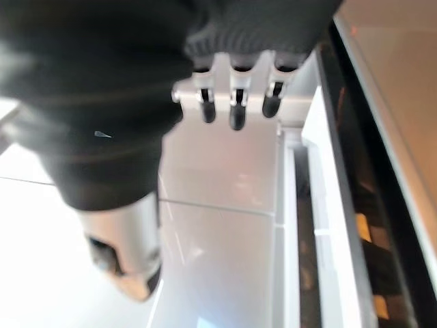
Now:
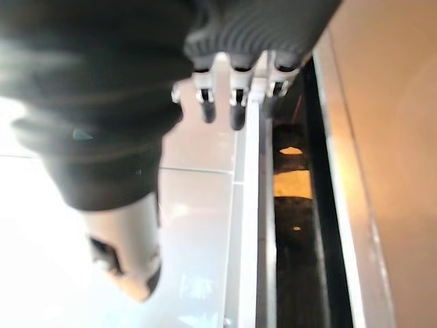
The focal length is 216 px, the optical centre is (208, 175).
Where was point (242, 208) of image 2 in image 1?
[284, 252]
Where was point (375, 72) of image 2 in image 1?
[426, 133]
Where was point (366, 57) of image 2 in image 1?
[416, 121]
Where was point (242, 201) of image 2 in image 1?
[284, 245]
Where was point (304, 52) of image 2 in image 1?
on the gripper
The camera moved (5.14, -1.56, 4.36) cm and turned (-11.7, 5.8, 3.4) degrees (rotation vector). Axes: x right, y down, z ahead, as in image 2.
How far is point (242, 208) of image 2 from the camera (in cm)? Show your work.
Same point in image 1: (284, 252)
Lens distortion: small
Corrected for the turn = (284, 252) rotated by (11.7, -5.8, -3.4) degrees = (260, 200)
Parallax in x = 260 - 242 = 18 px
Pixels from centre = 260 - 208 = 52 px
Depth = (focal length * move right - pixels from centre * move ahead) / parallax = (216 * 5.14 - 52 * 4.36) / 18 = (1110.24 - 226.72) / 18 = 883.52 / 18 = 49.1 cm
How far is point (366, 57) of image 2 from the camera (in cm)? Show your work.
Same point in image 1: (416, 121)
Lens distortion: small
Corrected for the turn = (416, 121) rotated by (11.7, -5.8, -3.4) degrees = (387, 66)
Parallax in x = 387 - 366 = 21 px
Pixels from centre = 387 - 208 = 179 px
Depth = (focal length * move right - pixels from centre * move ahead) / parallax = (216 * 5.14 - 179 * 4.36) / 21 = (1110.24 - 780.44) / 21 = 329.8 / 21 = 15.7 cm
